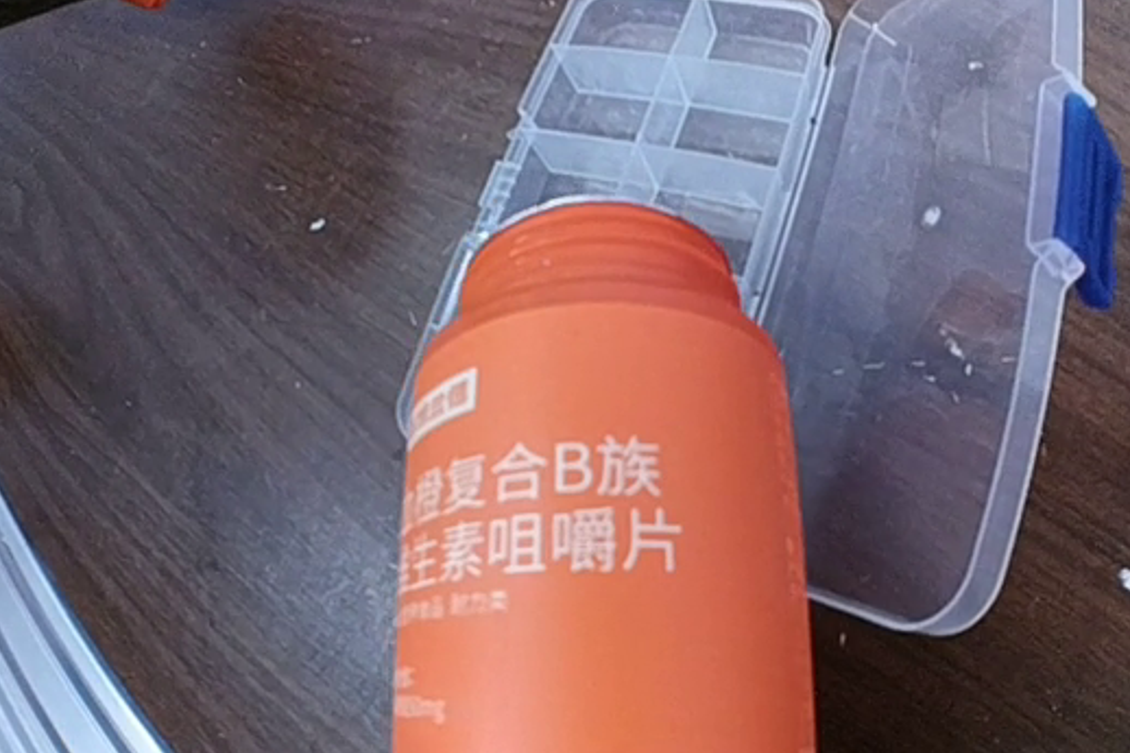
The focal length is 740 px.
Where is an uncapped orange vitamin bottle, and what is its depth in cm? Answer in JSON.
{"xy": [603, 594], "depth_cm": 7.0}
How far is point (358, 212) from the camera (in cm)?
19.3
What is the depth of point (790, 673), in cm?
7.5
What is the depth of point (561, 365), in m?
0.08
